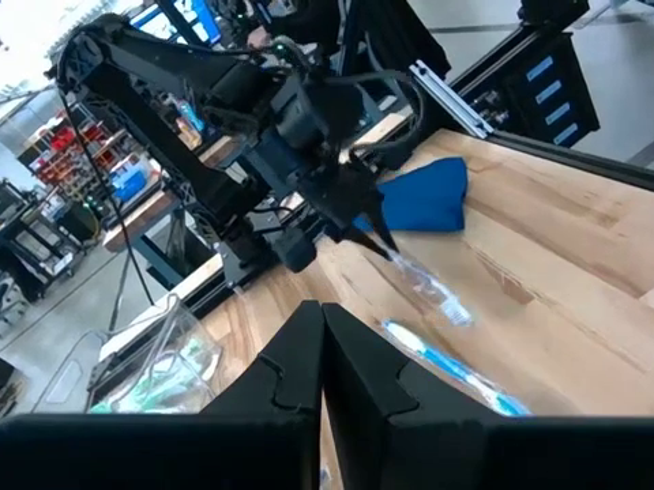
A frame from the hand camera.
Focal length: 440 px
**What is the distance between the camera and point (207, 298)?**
~74 centimetres

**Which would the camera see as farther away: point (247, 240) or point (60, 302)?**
Point (60, 302)

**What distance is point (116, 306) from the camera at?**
~344 centimetres

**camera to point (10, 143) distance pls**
~450 centimetres

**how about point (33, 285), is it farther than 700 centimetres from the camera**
No

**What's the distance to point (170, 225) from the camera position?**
~213 centimetres

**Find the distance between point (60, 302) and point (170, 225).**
~322 centimetres

